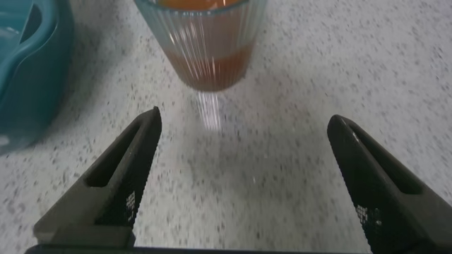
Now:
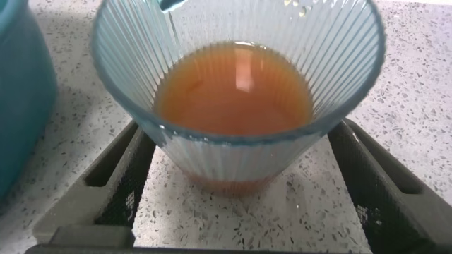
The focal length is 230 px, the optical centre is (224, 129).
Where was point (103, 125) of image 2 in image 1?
[115, 48]
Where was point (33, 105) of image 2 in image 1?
[63, 31]
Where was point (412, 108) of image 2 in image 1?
[355, 19]
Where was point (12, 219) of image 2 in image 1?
[66, 116]
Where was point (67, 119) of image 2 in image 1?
[86, 46]
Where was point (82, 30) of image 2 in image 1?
out of view
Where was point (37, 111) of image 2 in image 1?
[66, 37]
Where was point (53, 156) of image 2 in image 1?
[82, 74]
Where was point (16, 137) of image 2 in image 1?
[58, 55]
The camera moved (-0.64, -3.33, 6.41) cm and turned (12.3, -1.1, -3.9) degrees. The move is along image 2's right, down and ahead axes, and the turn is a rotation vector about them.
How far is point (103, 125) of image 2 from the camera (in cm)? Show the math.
Same point in image 1: (115, 48)
Lens distortion: small
Without the rotation = (115, 48) rotated by (-12.3, 1.1, 3.9) degrees = (130, 94)
Shift in y = 94 - 125 = -31 px
Pixels from centre = 94 - 129 = -35 px
Depth = (focal length * move down - pixels from centre * move ahead) / shift = (230 * (-3.33) - (-35) * 6.41) / (-31) = (-765.9 - (-224.35)) / (-31) = -541.55 / (-31) = 17.5 cm
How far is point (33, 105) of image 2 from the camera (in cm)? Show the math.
Same point in image 1: (63, 31)
Lens distortion: small
Without the rotation = (63, 31) rotated by (-12.3, 1.1, 3.9) degrees = (85, 77)
Shift in x = 85 - 33 = 52 px
Pixels from centre = 85 - 224 = -139 px
Depth = (focal length * move right - pixels from centre * move ahead) / shift = (230 * (-0.64) - (-139) * 6.41) / 52 = (-147.2 - (-890.99)) / 52 = 743.79 / 52 = 14.3 cm
